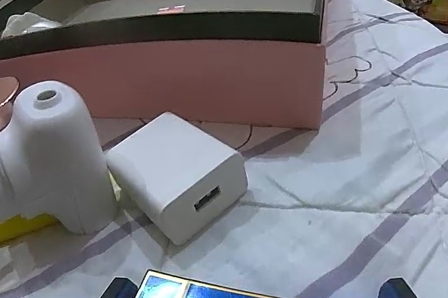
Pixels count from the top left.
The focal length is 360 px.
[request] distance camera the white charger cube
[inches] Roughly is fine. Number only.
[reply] 5
